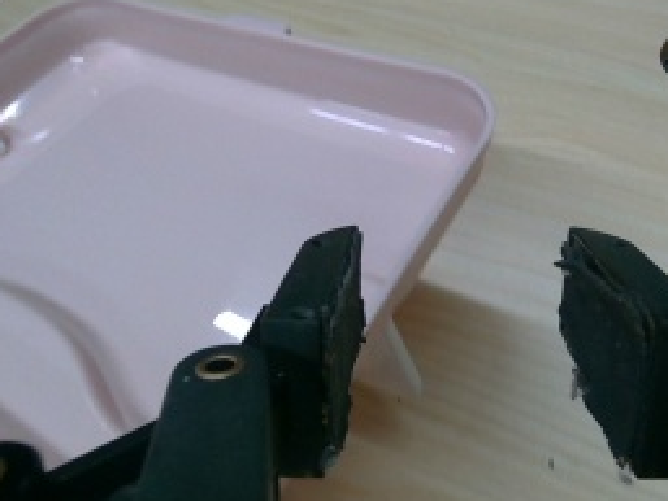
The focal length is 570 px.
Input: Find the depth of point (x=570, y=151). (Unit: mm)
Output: 265 mm
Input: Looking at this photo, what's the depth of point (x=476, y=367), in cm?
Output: 23.1 cm
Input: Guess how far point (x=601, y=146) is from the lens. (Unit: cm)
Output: 26.0 cm
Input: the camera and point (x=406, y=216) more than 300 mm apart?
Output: Nope
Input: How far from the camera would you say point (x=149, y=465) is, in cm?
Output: 5.7 cm
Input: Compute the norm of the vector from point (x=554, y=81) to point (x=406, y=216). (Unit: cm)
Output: 16.2 cm
